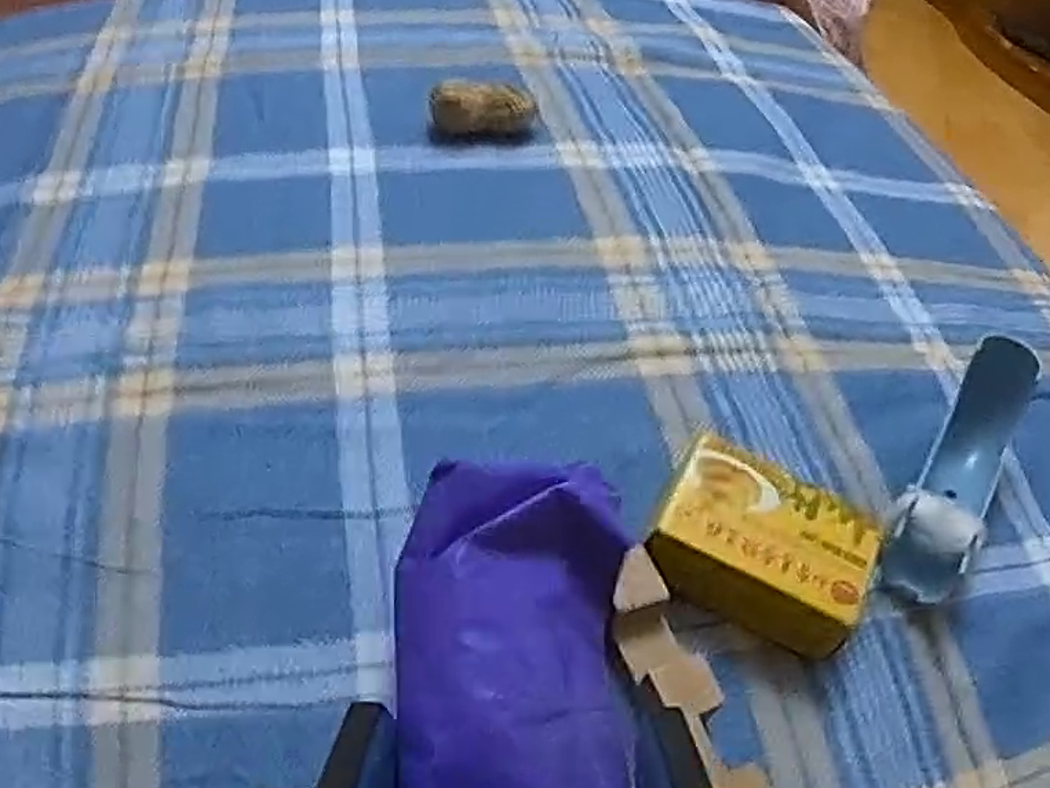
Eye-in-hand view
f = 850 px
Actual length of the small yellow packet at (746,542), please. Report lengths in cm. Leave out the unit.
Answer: 4
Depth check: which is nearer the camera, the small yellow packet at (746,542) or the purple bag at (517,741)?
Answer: purple bag
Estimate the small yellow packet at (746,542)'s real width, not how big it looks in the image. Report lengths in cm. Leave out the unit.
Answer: 3
